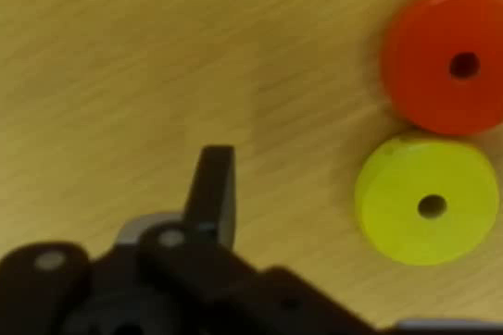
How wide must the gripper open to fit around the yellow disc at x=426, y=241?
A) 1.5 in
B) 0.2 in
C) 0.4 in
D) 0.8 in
A) 1.5 in
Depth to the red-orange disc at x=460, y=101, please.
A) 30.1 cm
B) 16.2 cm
B) 16.2 cm
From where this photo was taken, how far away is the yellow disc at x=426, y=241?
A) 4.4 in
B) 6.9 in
B) 6.9 in
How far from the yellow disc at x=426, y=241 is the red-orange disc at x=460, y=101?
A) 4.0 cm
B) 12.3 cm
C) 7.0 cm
A) 4.0 cm
